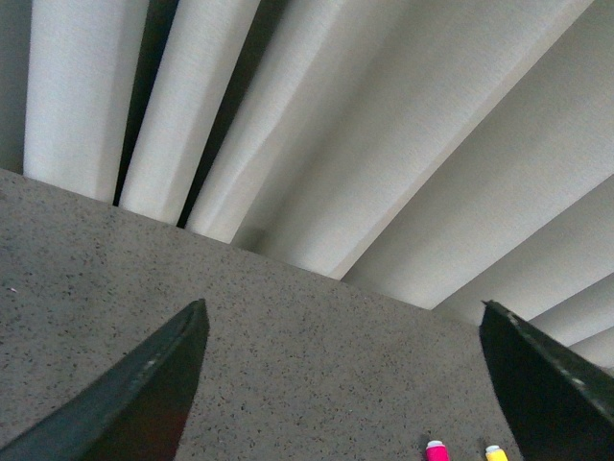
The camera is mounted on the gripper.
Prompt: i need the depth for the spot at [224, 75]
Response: 26.3 centimeters

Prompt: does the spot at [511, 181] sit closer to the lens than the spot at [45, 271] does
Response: no

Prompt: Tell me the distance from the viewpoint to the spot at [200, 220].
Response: 35.3 centimeters

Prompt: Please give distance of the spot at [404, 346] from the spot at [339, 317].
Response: 8.1 centimeters

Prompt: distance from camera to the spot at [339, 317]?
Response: 38.0 centimeters

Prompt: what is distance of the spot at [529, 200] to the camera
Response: 34.9 centimeters

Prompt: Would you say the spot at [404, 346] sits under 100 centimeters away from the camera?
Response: yes

